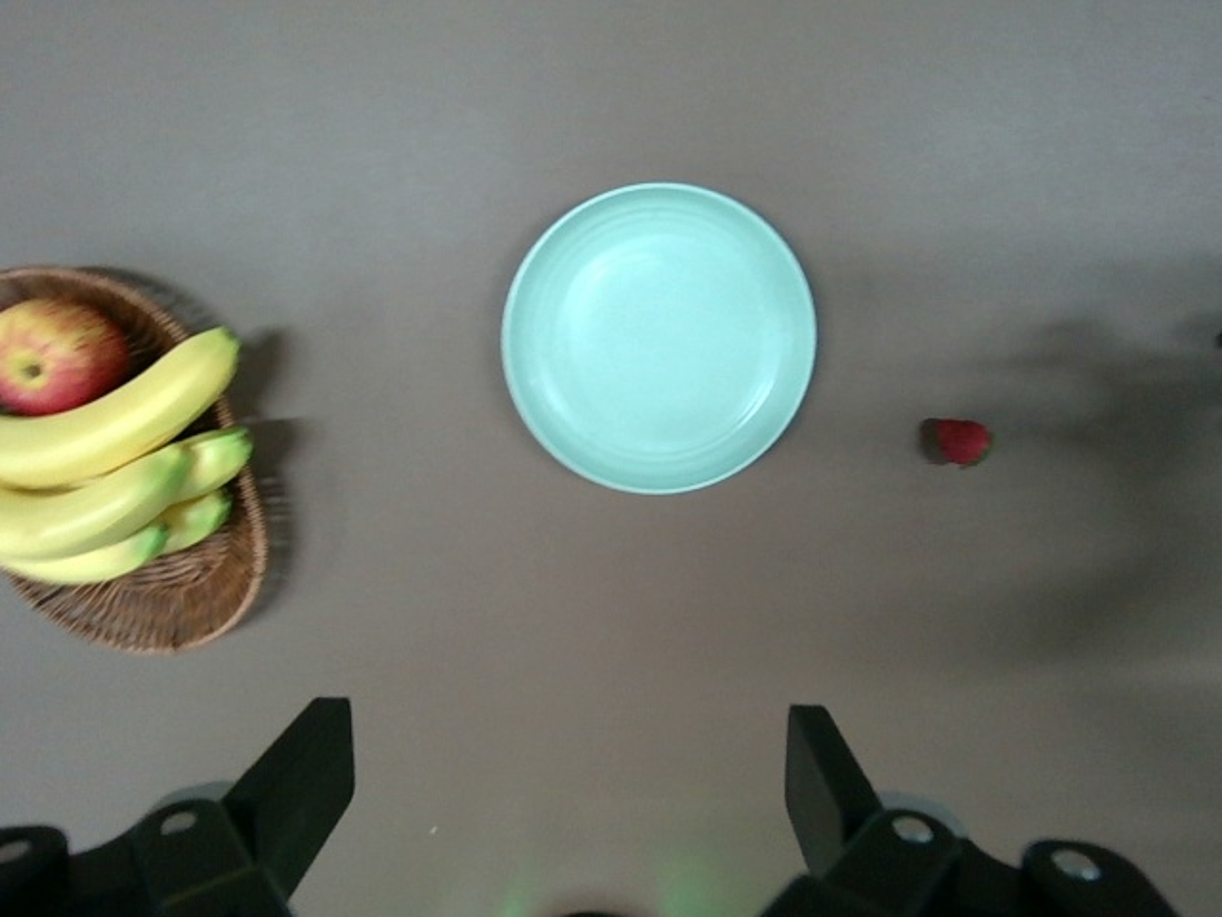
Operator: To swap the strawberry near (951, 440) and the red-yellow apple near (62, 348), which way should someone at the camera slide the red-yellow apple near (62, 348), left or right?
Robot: Right.
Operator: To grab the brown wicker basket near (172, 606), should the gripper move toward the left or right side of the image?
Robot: Left.
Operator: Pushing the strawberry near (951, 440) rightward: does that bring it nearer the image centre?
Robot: No.
